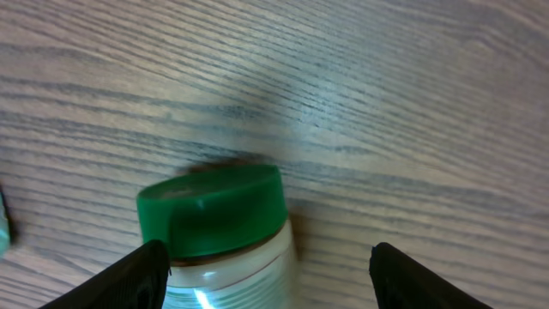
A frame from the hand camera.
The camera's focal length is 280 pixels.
more distant: the bottle located at (225, 258) or pixel (269, 147): pixel (269, 147)
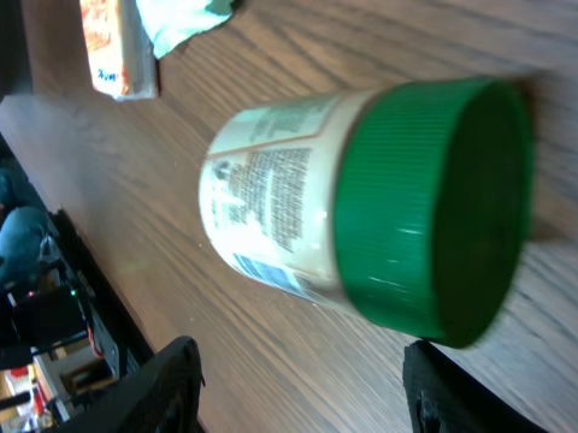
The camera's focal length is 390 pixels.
more distant: the lid located at (430, 206) or pixel (491, 46): pixel (491, 46)
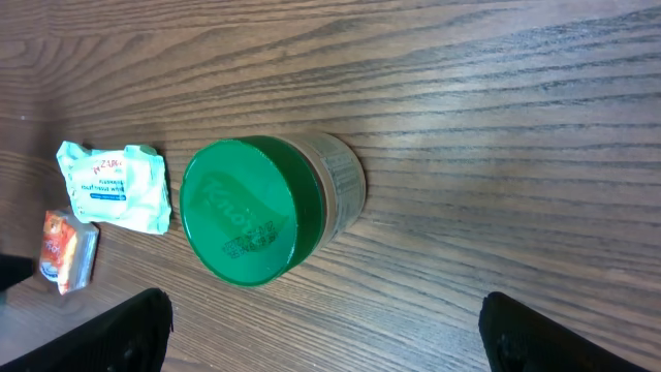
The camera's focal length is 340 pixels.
more distant: pixel (459, 244) or the jar located at (249, 211): pixel (459, 244)
